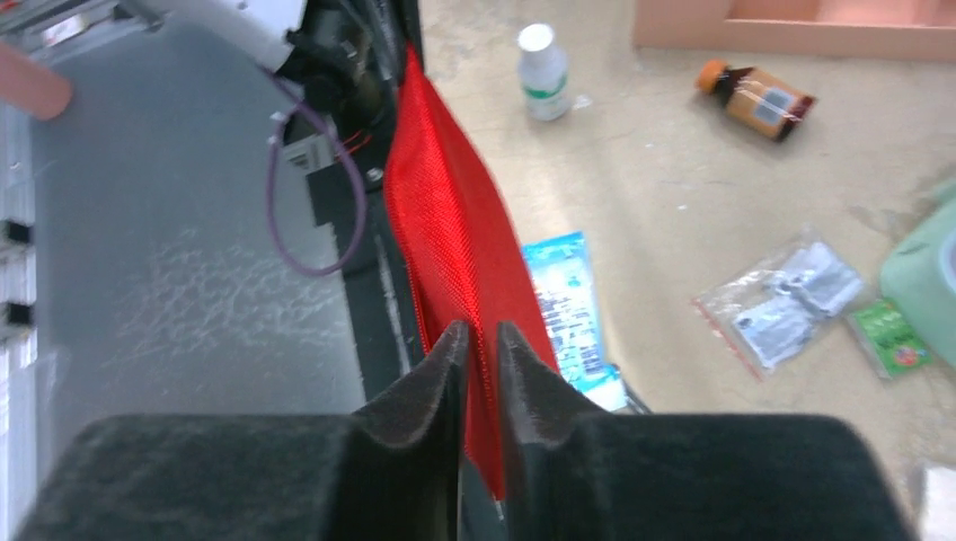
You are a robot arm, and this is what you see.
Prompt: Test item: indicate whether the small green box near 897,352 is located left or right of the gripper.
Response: right

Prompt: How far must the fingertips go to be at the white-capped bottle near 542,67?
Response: 14.1 inches

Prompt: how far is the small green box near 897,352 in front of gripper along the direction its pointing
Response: 4.4 inches

